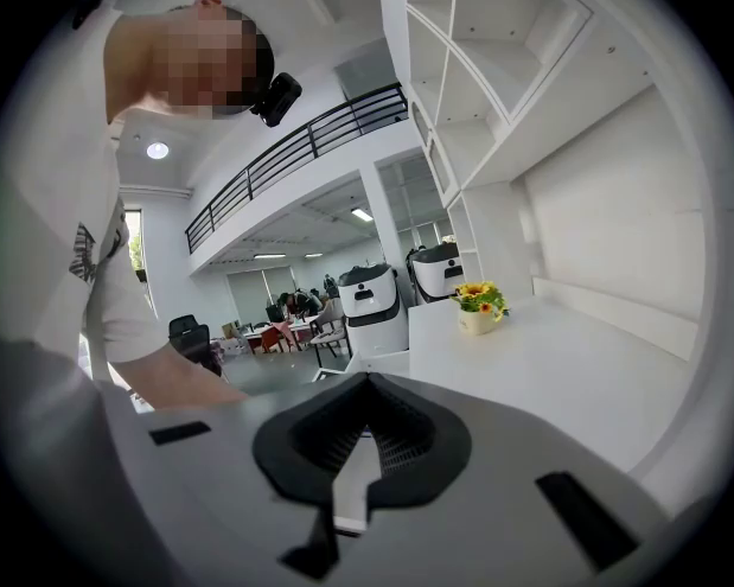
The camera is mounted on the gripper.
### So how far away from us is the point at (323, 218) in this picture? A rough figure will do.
12 feet

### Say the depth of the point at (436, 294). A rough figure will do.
5 feet

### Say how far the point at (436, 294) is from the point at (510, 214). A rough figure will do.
3 feet

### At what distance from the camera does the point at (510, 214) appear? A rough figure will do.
2 feet

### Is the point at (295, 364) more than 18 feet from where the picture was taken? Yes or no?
No

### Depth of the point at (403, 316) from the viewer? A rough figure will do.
5 feet

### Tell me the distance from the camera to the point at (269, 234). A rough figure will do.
12 feet

